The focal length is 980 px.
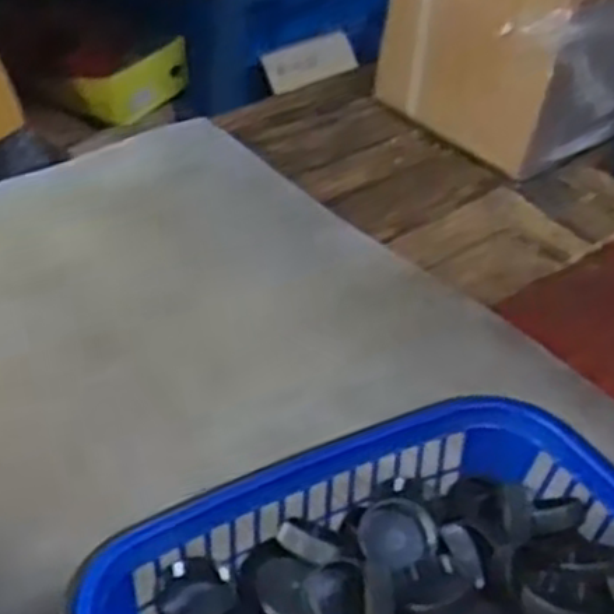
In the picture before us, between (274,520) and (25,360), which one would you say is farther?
(25,360)

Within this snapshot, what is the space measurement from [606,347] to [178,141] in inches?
14.26

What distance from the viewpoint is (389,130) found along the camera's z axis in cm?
88.0

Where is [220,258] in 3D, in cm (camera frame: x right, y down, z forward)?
(-5.9, -3.2, 66.4)

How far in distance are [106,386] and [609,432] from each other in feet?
1.003

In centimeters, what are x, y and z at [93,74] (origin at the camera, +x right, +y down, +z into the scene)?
(-35.4, -38.1, 164.4)

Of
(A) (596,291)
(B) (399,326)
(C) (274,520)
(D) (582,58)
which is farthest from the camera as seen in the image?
(D) (582,58)

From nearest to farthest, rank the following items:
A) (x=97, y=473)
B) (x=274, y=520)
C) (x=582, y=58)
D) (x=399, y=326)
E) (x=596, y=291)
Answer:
(x=274, y=520) → (x=97, y=473) → (x=399, y=326) → (x=596, y=291) → (x=582, y=58)

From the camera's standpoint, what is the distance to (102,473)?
1.760 ft

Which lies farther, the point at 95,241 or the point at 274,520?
the point at 95,241

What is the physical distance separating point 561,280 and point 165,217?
0.937 ft

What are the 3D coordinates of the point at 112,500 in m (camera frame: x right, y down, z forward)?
(-0.106, 0.105, 0.522)

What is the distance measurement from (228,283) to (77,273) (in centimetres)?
10.0

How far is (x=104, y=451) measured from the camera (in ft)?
1.802

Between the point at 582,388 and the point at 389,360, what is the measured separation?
12.0 cm

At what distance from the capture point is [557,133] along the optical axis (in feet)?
2.713

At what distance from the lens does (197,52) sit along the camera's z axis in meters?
1.606

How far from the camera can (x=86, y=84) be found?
5.365 feet

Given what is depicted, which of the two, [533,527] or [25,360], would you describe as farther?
[25,360]

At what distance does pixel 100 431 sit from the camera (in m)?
0.559

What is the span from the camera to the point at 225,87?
158.7cm

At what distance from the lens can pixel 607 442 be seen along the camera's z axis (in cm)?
60.1

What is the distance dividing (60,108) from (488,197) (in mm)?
1100
